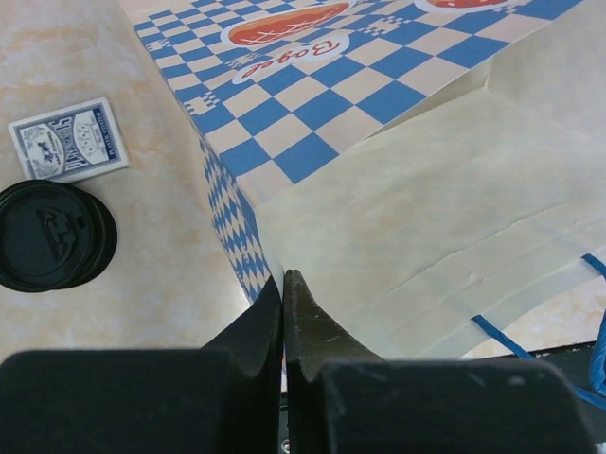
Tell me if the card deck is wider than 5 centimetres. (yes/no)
yes
